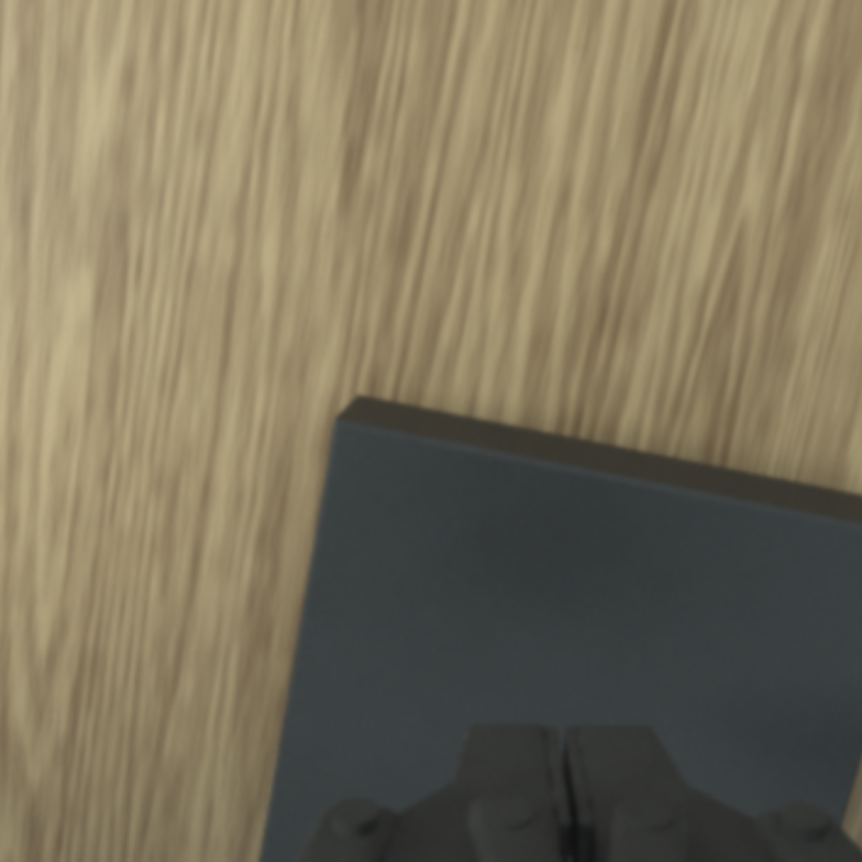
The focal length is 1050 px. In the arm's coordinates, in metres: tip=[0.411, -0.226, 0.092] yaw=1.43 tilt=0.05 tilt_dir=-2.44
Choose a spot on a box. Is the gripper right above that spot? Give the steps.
Box: pixel (579, 614)
Where the gripper would land: (552, 662)
Error right in the image ≈ 0.004 m
Error up in the image ≈ 0.008 m
Image right, in the arm's axes = (cos(yaw), sin(yaw)) = (cos(1.43), sin(1.43)) = (0.140, 0.990)
Image up, in the arm's axes = (-sin(yaw), cos(yaw)) = (-0.990, 0.140)
Move = error right × image right + error up × image up = 0.004 × (0.140, 0.990) + 0.008 × (-0.990, 0.140) = (-0.007, 0.005) m
Target = tip + move = (0.411, -0.226) + (-0.007, 0.005) = (0.404, -0.221) m
Distance to move = √((-0.007)² + 0.005²) = 0.009 m
Lined up (within 0.02 m)? 0.009 < 0.02, so yes
